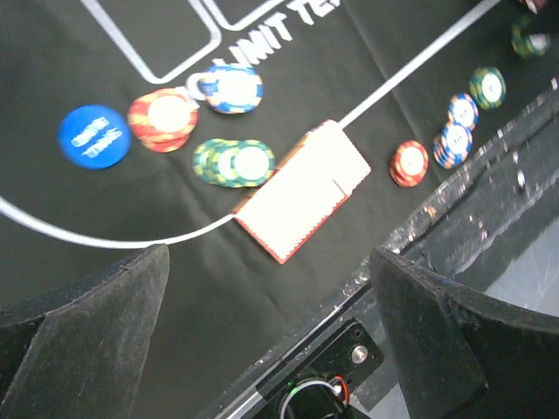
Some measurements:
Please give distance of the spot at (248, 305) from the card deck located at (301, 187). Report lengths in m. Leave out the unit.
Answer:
0.126
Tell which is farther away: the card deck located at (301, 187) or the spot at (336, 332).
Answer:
spot at (336, 332)
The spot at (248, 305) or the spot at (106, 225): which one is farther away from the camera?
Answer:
spot at (248, 305)
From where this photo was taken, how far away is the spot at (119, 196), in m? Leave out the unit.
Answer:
0.283
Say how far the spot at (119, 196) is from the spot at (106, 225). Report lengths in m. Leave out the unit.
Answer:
0.026
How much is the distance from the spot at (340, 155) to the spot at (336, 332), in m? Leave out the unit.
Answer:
0.191
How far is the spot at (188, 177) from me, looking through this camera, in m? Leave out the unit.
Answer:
0.299
